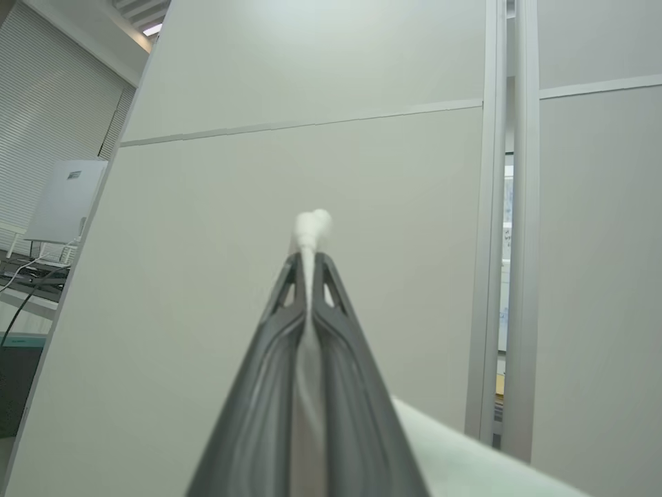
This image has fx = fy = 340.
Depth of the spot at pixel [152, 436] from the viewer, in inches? About 26.2 in.
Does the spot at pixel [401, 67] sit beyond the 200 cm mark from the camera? No.
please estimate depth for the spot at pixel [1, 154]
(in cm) Looks like 180.0 cm.
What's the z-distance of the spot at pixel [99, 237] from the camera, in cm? Approximately 92.2 cm.
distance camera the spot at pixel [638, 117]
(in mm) Somewhere near 534 mm.
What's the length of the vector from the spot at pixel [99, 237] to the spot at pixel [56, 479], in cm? My estimate is 60.4 cm.
